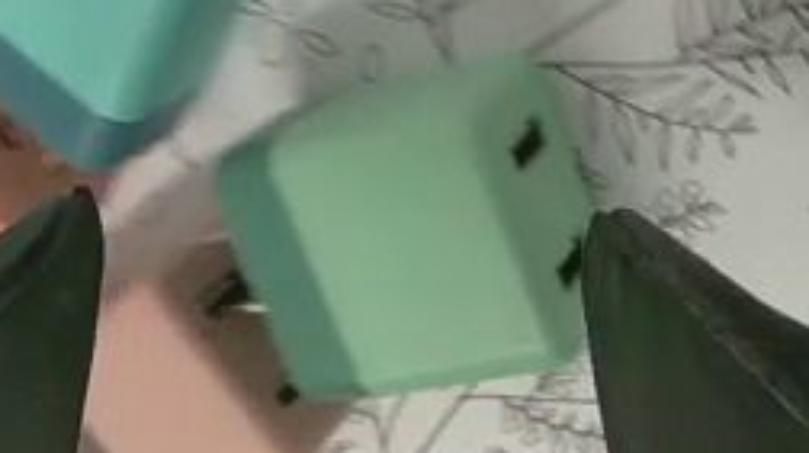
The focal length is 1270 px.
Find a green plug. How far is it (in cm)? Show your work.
Location: (399, 223)
Edge pixels: (243, 272), (592, 201)
Size in the image = sqrt((592 - 243)**2 + (272 - 201)**2) = 356 px
Physical size ~ 5.1 cm
Distance from the camera = focal length * physical size / size in the image = 1270 * 5.1 / 356 = 18.2 cm
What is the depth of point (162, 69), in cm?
18.3
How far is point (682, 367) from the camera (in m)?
0.104
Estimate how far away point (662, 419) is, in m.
0.110
